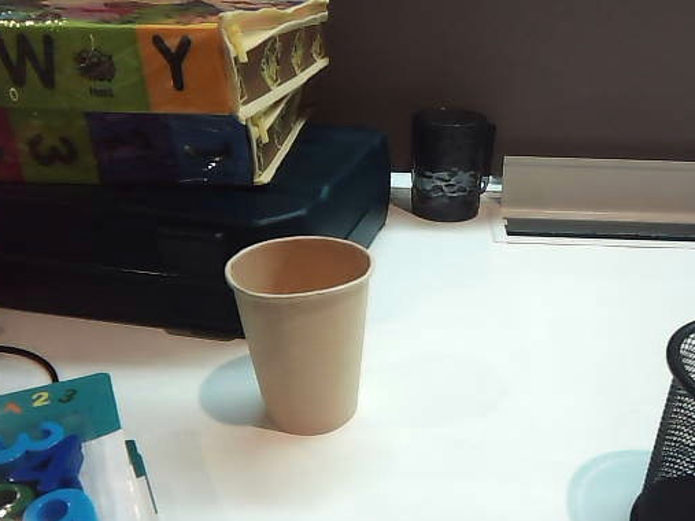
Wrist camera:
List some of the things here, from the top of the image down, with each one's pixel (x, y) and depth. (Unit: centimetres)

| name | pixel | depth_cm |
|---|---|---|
| black mug | [451, 148] | 61.9 |
| brown paper cup | [302, 302] | 29.8 |

